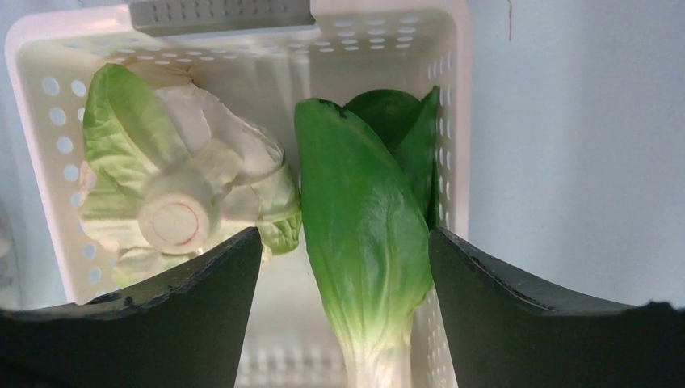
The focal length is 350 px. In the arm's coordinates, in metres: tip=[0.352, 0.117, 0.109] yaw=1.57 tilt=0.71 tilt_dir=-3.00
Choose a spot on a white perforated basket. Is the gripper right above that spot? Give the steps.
White perforated basket: pixel (386, 44)
Going straight down, the gripper lands at: (348, 224)
Gap right in the picture ≈ 0.016 m
Gap up in the picture ≈ 0.092 m
Picture right, in the arm's axes = (cos(yaw), sin(yaw)) = (cos(1.57), sin(1.57)) = (0.001, 1.000)
Picture up, in the arm's axes = (-sin(yaw), cos(yaw)) = (-1.000, 0.001)
Move = gap right × picture right + gap up × picture up = 0.016 × (0.001, 1.000) + 0.092 × (-1.000, 0.001) = (-0.092, 0.016) m
New position = tip + move = (0.352, 0.117) + (-0.092, 0.016) = (0.260, 0.133) m
Length of the move = √((-0.092)² + 0.016²) = 0.093 m
Lined up (within 0.02 m)? 0.093 ≥ 0.02, so no
